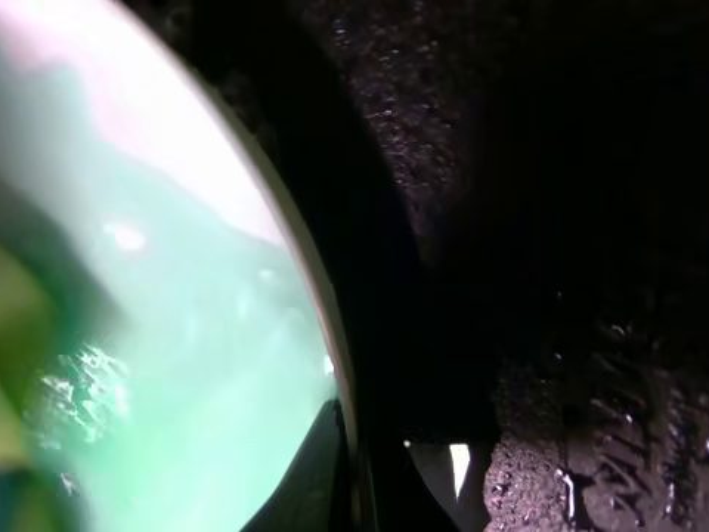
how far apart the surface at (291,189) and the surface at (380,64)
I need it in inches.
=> Around 1.2 inches.
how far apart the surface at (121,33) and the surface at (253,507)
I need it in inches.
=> Around 4.5 inches.
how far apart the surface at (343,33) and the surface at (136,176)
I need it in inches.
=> Around 2.3 inches.
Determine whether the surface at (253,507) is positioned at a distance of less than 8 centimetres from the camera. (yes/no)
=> no
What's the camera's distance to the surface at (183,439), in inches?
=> Roughly 4.9 inches from the viewpoint.
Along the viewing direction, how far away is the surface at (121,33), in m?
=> The surface at (121,33) sits about 0.099 metres away.
